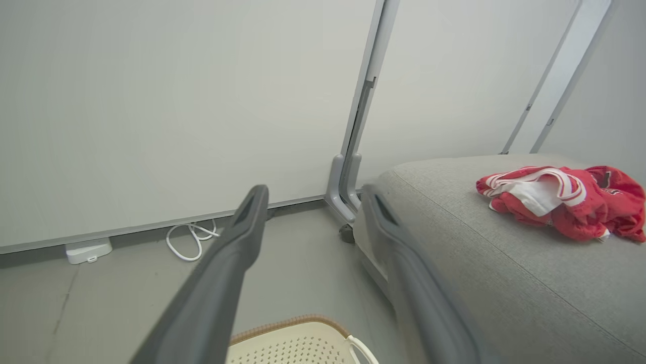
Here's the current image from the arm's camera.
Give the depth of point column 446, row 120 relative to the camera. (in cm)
That's 101.1 cm.
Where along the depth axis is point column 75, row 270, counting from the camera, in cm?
About 55.7 cm.
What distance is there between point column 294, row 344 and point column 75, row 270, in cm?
roughly 56.4 cm
